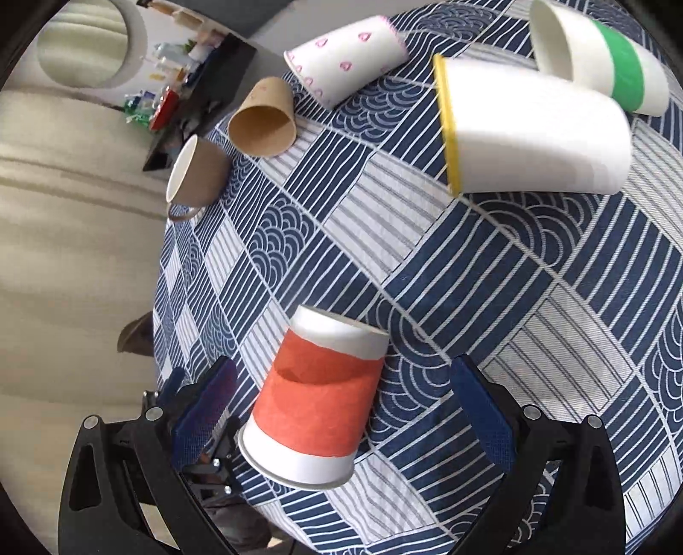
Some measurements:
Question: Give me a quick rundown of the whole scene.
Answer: A two-fingered gripper is over a table covered in a navy and white patchwork-style cloth, with an orange-red banded cup between its fingers. More cups, some plain and some decorated, are spread around the far side of the table. A beige curtain and a dark surface with assorted items are in the background.

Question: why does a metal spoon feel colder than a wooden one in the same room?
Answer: Metal conducts heat away from your hand faster than wood does, even though both are at the same temperature.

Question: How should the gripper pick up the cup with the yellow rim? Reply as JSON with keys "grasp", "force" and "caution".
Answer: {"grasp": "close the fingers across the sides of the body, since it is lying down", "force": "light", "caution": "it can roll on the cloth and the wall may crush if squeezed hard"}

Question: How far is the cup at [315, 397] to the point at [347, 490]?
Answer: Around 0.112 m.

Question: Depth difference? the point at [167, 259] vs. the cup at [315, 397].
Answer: Around 0.337 m.

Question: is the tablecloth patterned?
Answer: Yes, it's patterned.

